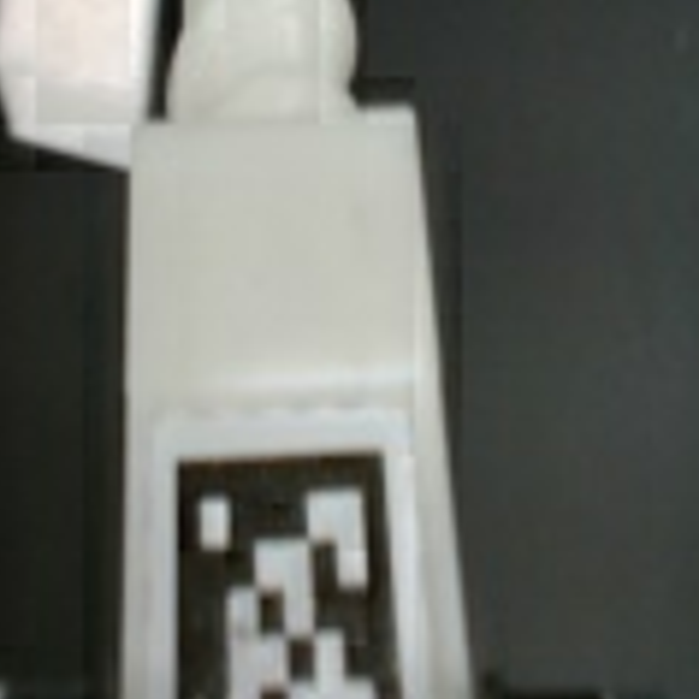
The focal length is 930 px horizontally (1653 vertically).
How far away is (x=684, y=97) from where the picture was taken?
24.5 centimetres

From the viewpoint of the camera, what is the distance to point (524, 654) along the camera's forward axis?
22.4cm

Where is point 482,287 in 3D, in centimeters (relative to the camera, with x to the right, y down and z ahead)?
(3.2, -0.8, 22.9)

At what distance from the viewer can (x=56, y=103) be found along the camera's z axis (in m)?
0.192

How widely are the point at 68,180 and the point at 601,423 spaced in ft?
0.425

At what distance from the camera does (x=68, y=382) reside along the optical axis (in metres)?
0.205

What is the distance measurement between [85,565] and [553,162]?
12.4 cm

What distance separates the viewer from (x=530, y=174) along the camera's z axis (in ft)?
0.767

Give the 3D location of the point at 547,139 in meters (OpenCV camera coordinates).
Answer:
(0.048, -0.029, 0.236)

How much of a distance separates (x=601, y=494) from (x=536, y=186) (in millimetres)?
44

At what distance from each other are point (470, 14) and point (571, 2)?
0.086 feet

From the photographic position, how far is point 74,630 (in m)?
0.202

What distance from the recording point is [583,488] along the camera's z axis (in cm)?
23.0

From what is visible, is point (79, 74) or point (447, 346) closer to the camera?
point (79, 74)

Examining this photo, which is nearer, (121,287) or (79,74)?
(79,74)

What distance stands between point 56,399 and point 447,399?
3.56 inches

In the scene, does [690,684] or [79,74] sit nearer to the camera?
[79,74]

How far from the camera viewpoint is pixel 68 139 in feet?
0.666

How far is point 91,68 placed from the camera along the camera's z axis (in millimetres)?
184

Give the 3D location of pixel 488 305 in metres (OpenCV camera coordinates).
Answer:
(0.033, -0.006, 0.229)

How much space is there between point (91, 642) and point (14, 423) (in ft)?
0.106
